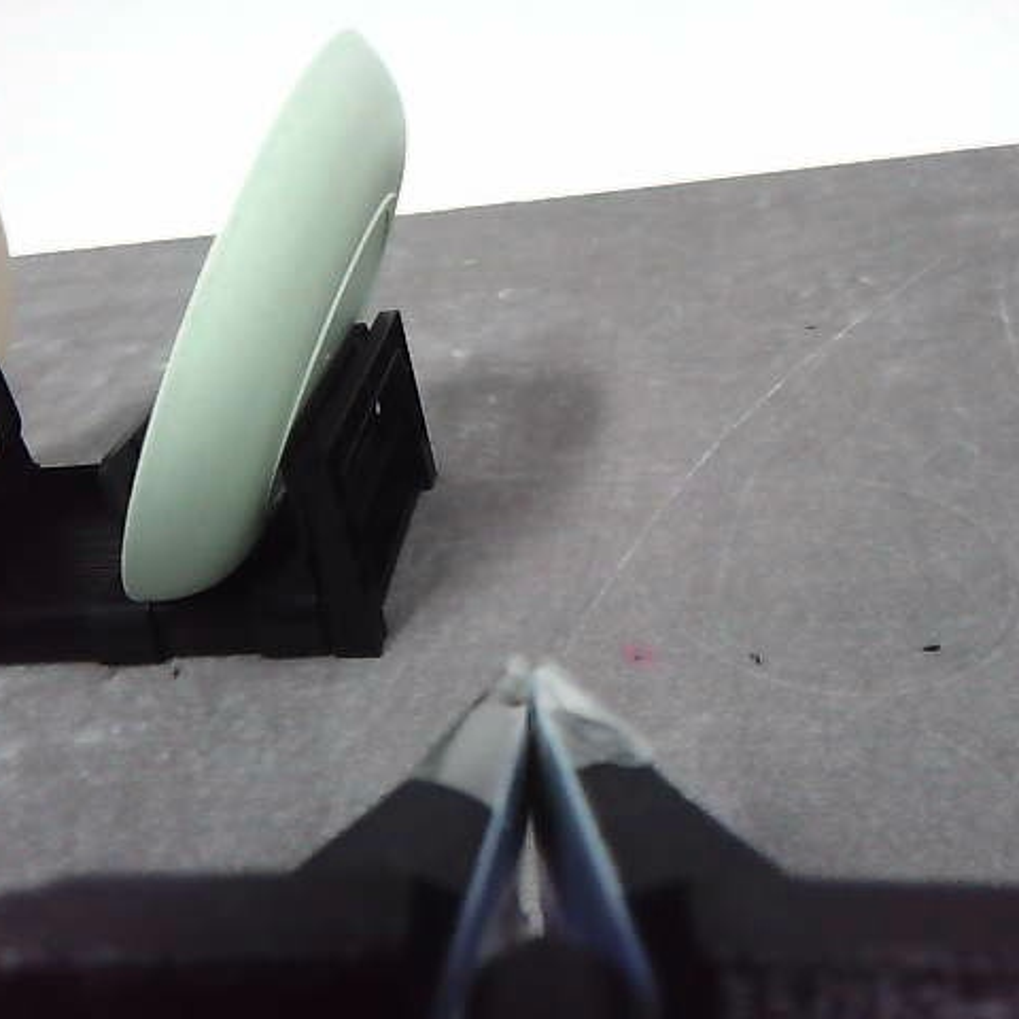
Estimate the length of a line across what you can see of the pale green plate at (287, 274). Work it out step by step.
True size ≈ 17.9 cm
Edge pixels: (142, 600), (381, 65)
Size in pixels = sqrt((381 - 142)^2 + (600 - 65)^2) = 586 px
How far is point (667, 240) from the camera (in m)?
0.630
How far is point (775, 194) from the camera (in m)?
0.678
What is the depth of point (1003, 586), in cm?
31.2
